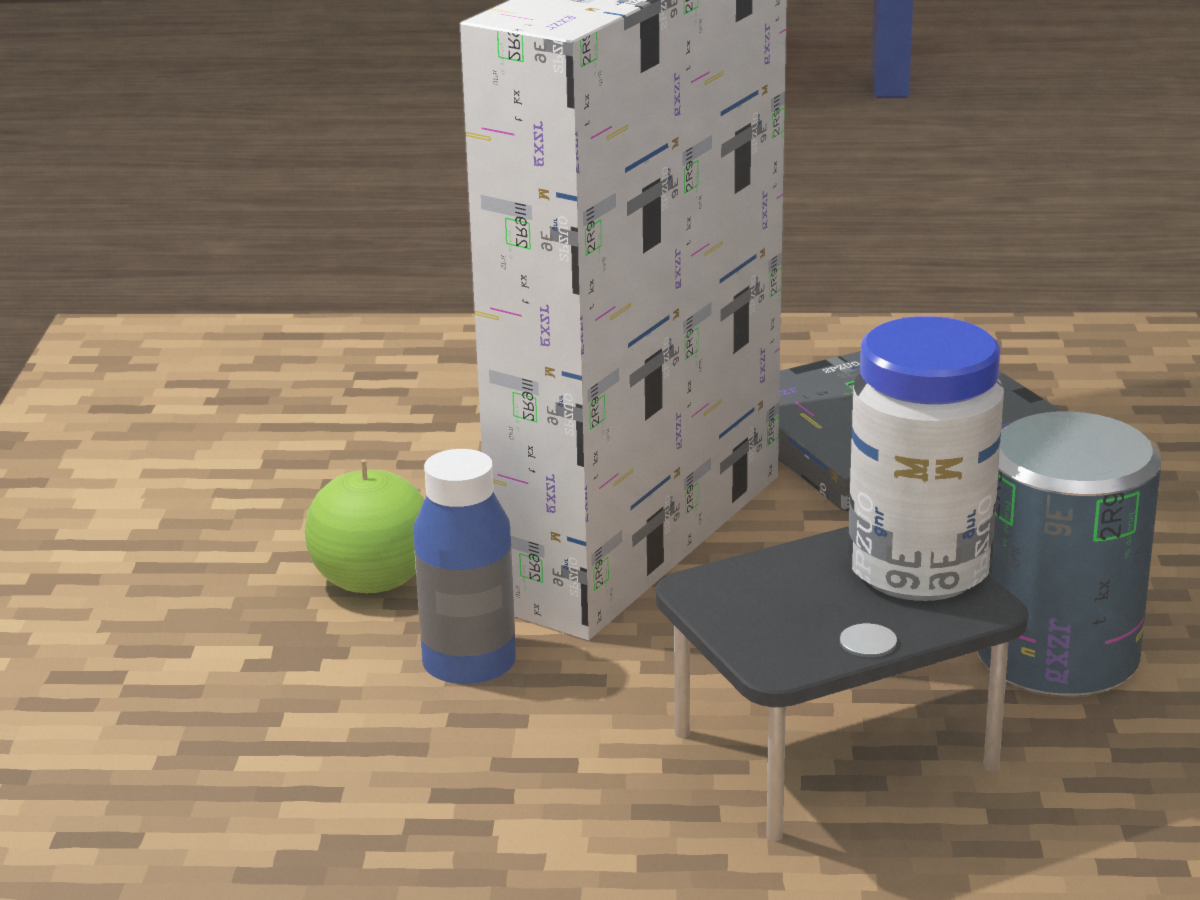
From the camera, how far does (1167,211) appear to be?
317.8 centimetres

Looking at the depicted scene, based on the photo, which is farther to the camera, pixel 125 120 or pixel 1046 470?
pixel 125 120

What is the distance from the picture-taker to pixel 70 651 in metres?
1.06

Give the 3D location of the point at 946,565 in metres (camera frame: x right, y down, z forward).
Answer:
(0.142, 0.047, 0.929)

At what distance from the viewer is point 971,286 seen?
9.712 feet

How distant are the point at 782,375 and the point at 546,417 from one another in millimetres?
277

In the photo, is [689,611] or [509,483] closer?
[689,611]

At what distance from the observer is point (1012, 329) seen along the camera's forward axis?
1363 mm

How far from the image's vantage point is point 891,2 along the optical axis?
355.6cm

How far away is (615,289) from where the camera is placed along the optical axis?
3.305ft

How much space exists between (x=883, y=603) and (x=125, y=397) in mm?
541

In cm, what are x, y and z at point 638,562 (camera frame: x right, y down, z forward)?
(1.8, 5.4, 108.8)

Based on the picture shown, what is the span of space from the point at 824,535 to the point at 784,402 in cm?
25.1

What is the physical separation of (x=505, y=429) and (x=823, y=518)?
20.7 centimetres

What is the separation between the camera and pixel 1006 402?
1230 millimetres

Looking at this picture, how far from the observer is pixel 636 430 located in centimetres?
105.5

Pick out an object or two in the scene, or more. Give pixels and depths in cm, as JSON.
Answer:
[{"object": "coin", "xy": [868, 640], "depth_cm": 91.3}, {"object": "jar", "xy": [925, 457], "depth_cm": 90.6}]

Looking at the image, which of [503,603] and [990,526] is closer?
[990,526]
